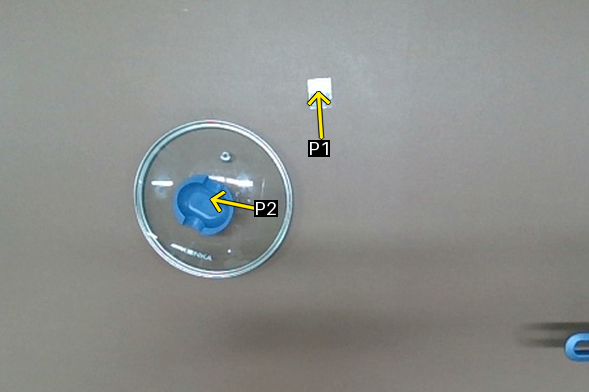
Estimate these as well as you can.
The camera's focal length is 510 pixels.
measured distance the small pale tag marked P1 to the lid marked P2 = 6 in.
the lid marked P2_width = 7 in.
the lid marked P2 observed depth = 20 in.
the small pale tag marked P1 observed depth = 21 in.
